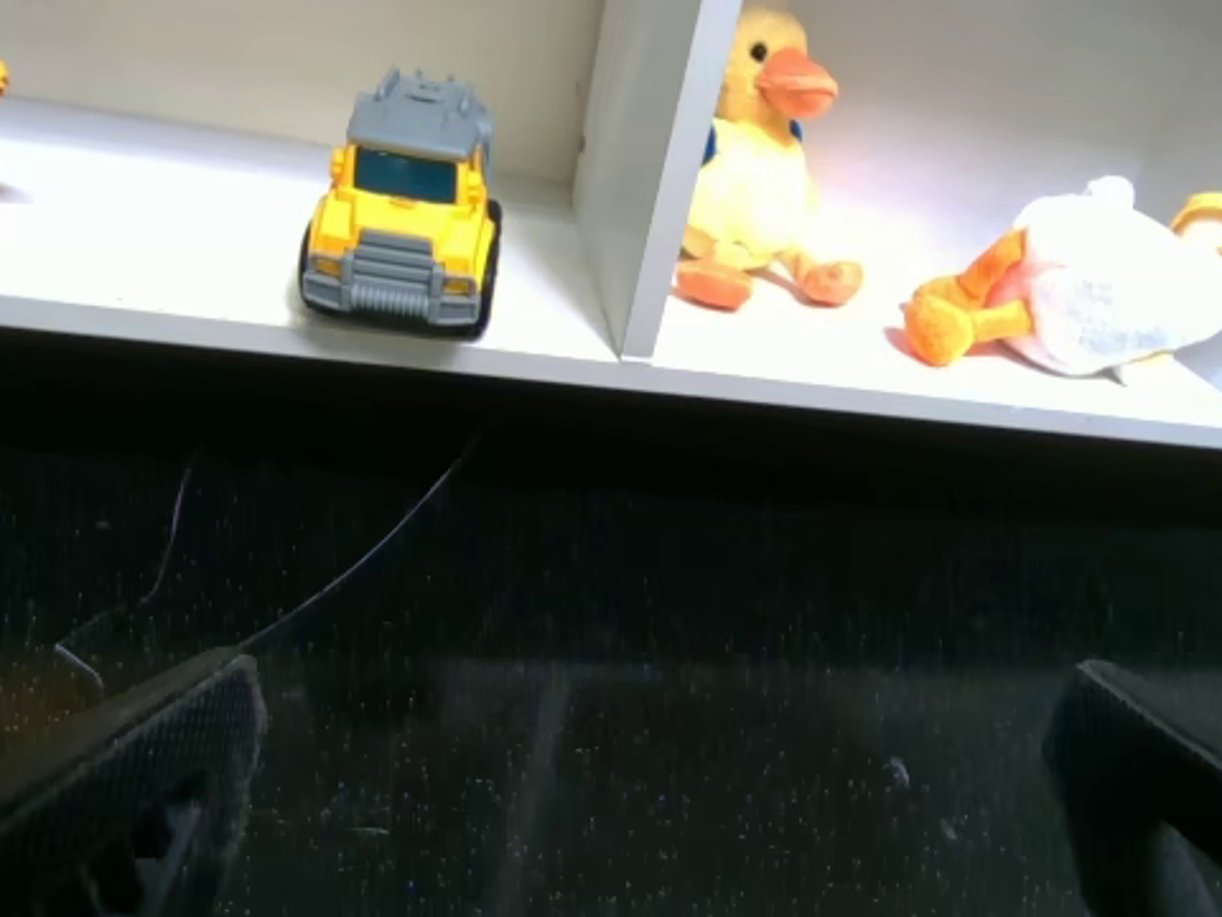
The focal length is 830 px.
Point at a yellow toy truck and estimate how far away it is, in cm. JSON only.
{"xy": [400, 243], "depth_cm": 25.2}
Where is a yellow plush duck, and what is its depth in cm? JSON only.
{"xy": [757, 192], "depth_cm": 35.7}
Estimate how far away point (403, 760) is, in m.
0.253
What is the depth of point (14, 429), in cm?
33.6
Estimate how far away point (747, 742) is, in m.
0.285
